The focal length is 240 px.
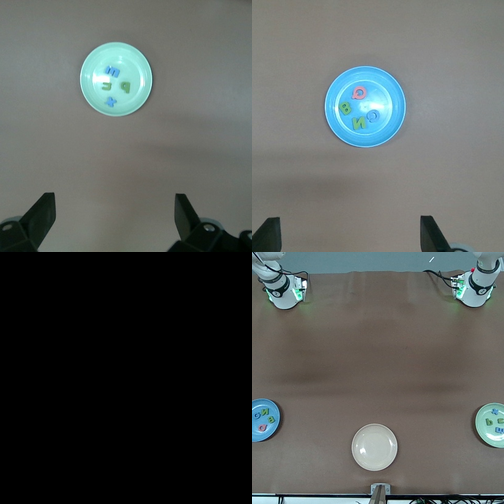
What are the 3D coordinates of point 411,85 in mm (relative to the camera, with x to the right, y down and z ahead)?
(84, -101, 609)

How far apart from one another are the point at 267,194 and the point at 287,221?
0.288 feet

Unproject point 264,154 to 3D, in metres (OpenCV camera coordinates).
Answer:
(-0.293, 0.073, 0.593)

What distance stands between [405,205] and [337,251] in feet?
0.703

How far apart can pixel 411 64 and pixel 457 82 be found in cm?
12.6

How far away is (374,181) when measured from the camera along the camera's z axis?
60.6 cm

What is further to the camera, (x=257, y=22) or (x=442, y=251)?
(x=257, y=22)

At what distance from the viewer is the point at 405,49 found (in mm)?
608

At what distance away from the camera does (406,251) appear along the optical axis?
61.1cm

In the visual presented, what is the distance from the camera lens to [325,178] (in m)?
0.600

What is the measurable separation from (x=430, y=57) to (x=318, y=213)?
0.493m

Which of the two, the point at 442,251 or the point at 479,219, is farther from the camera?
the point at 479,219

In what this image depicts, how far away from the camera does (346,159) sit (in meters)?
0.603

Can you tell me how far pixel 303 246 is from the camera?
0.599 meters

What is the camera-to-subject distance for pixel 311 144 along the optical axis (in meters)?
0.598

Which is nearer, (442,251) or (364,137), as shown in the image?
(442,251)

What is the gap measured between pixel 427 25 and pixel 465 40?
0.344ft

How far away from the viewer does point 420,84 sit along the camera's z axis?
61.0 cm

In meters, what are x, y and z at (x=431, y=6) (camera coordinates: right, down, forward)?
(0.134, -0.300, 0.611)

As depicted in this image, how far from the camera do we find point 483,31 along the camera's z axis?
0.617 m

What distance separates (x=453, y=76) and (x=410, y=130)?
0.174 meters
